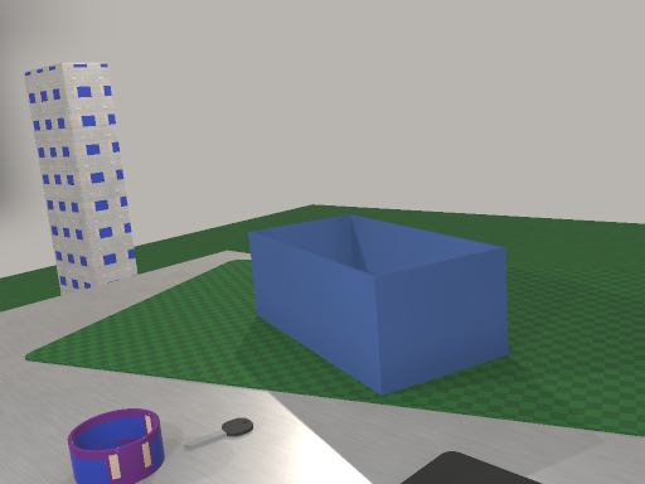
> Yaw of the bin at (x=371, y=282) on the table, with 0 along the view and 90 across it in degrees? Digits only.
27
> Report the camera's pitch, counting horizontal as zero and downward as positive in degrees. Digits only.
12
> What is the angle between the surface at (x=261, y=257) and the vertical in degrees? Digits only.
0
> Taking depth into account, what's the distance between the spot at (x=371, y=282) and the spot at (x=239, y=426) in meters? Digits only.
0.149
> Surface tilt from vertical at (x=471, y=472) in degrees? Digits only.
90
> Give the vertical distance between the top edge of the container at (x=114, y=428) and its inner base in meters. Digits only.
0.023
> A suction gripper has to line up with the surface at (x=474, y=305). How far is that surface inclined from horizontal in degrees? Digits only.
90
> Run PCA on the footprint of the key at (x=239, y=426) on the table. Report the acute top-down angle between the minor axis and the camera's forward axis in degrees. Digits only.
33
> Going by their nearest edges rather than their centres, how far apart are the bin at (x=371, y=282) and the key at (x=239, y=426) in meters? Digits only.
0.105
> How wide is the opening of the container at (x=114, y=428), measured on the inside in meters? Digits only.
0.057
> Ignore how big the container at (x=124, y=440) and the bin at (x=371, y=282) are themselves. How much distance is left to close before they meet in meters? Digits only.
0.173
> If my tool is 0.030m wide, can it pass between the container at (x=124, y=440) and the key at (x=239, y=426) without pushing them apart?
No.
